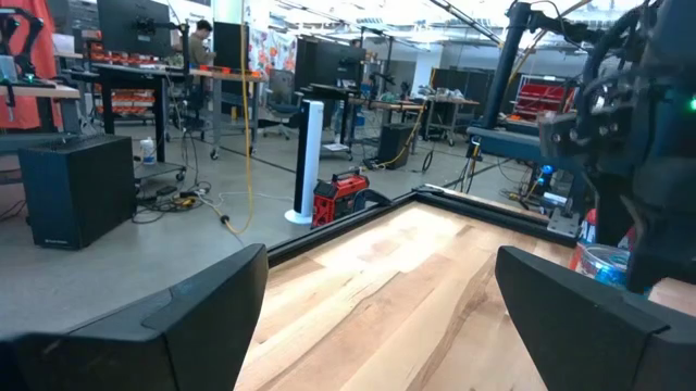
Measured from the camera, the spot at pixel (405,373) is 13.0 in away.
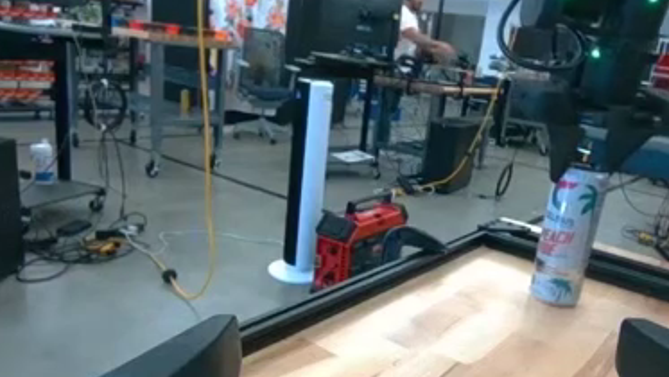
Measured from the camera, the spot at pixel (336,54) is 141.2 in away.
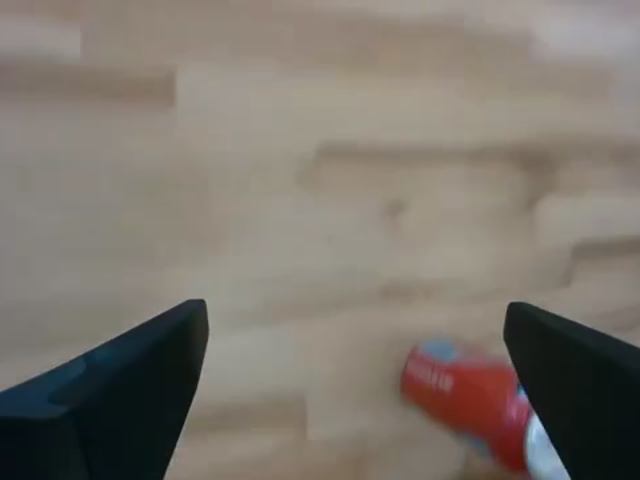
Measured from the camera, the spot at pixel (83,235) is 10.6 in away.
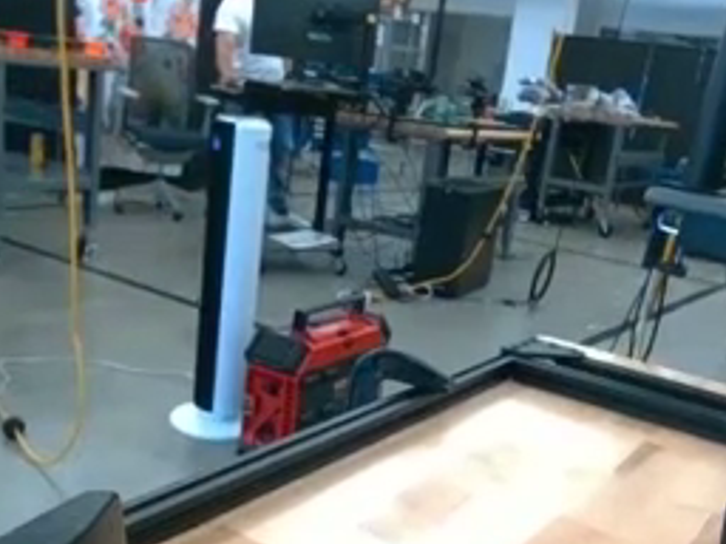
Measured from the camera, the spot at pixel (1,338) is 124.5 in away.
